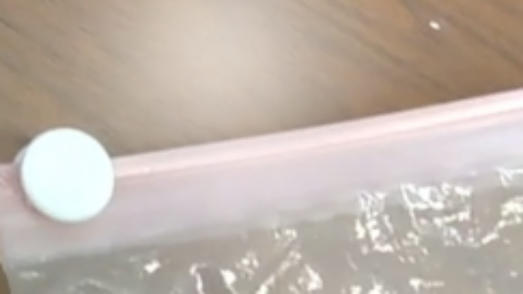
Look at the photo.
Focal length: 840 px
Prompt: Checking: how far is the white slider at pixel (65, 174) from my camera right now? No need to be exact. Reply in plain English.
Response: The white slider at pixel (65, 174) sits about 14 cm away.

